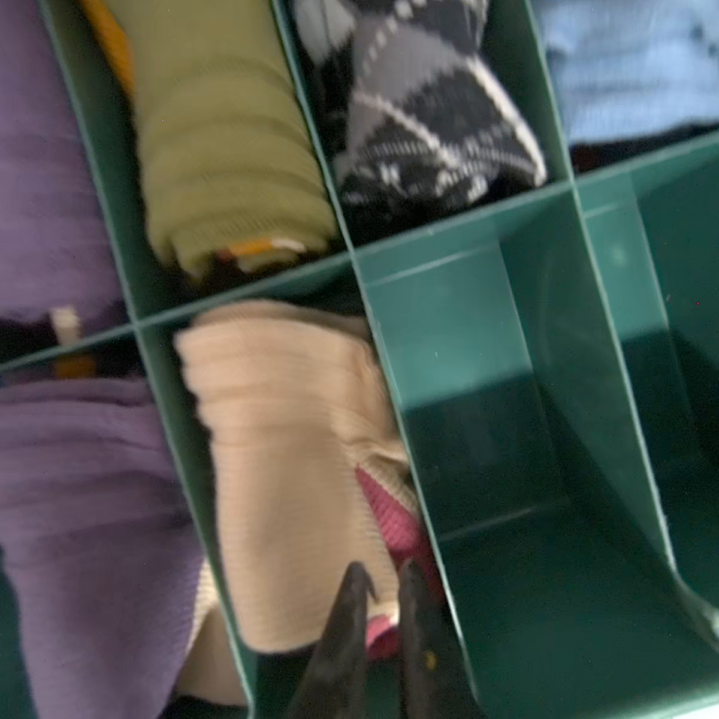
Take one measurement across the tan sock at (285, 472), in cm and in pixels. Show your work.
Physical span ≈ 5.0 cm
Opposite edges: (215, 487), (404, 448)
Apparent span = √((404 − 215)² + (487 − 448)²) = 193 px
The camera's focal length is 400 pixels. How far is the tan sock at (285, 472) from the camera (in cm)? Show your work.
Distance = focal length × physical span / apparent span = 400 × 5.0 / 193 = 10.4 cm
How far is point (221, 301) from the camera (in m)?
0.10
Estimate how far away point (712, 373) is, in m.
0.15
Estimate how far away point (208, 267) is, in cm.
10.4
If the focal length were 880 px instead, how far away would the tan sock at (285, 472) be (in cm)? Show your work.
Distance = focal length × physical span / apparent span = 880 × 5.0 / 193 = 22.8 cm
